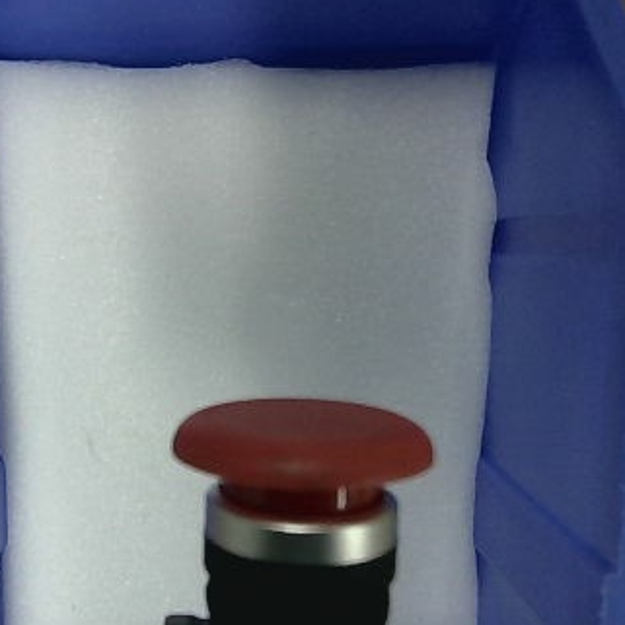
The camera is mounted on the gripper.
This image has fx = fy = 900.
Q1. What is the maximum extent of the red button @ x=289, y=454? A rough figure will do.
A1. Approx. 4 cm

